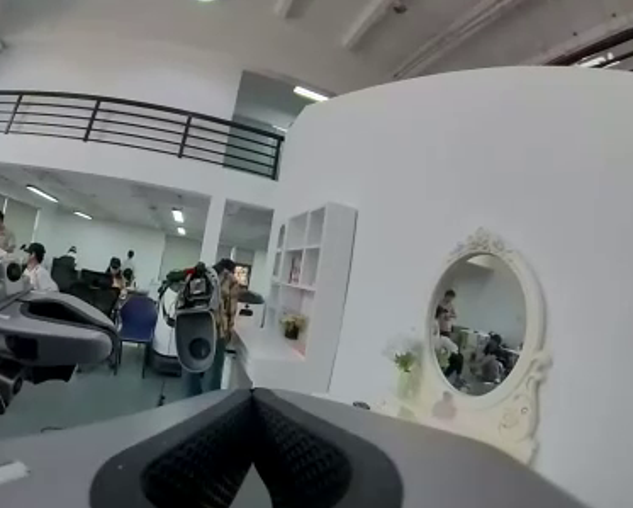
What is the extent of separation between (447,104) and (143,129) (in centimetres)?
406.9

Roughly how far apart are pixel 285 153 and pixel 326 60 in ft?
8.659

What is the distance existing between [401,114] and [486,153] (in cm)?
79.3

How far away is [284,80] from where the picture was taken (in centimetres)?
444.0

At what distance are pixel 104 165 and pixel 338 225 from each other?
353.1cm

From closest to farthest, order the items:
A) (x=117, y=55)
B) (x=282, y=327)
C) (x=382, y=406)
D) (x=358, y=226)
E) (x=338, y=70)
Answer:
(x=382, y=406)
(x=358, y=226)
(x=282, y=327)
(x=117, y=55)
(x=338, y=70)

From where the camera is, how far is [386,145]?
1.809m

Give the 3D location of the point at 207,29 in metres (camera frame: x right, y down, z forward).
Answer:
(-1.802, -4.296, 3.641)

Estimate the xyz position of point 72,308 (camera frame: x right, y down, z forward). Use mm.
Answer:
(-216, 50, 162)

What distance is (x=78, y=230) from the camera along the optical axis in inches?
187.82

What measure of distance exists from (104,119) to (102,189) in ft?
4.046

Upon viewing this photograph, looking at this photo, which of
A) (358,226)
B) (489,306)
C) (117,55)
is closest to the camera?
(489,306)

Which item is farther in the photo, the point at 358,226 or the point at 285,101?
the point at 285,101

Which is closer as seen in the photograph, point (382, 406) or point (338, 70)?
point (382, 406)

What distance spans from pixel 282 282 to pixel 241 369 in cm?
86.5

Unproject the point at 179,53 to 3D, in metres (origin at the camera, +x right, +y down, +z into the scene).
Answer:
(-2.285, -3.709, 3.504)

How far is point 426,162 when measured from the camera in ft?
4.779

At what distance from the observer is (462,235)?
3.905 feet

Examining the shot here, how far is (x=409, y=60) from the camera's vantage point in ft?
16.615

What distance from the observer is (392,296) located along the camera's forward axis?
1524mm

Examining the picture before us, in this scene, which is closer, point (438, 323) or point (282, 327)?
point (438, 323)

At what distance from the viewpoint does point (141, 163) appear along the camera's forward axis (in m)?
3.112

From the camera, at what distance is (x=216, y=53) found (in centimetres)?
381.2
